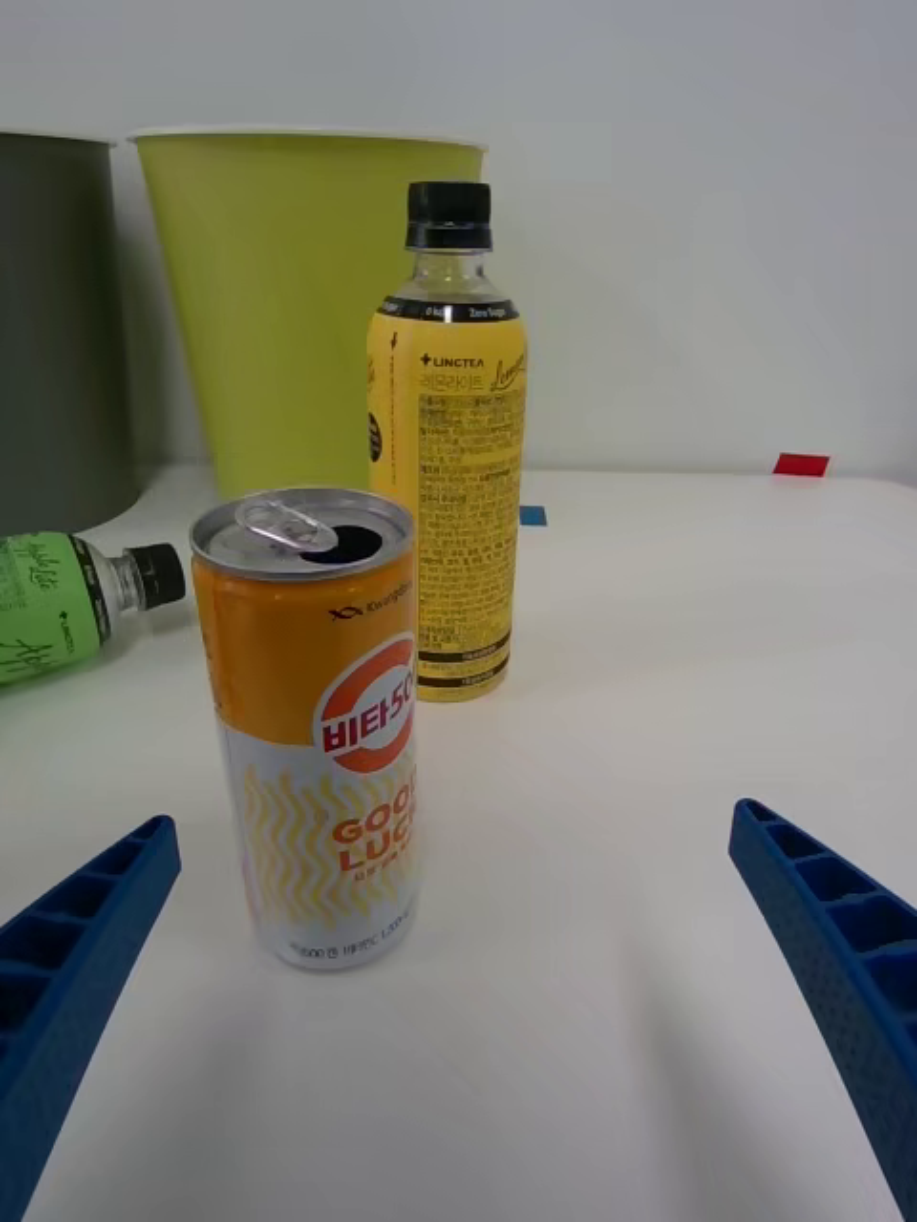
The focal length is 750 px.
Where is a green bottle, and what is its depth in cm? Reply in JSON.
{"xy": [48, 600], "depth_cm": 32.5}
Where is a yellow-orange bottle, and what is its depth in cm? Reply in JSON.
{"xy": [447, 371], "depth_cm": 26.7}
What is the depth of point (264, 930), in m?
0.22
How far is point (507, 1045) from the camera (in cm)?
20.5
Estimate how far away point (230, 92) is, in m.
0.49
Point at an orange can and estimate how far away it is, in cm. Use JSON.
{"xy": [306, 631], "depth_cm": 16.1}
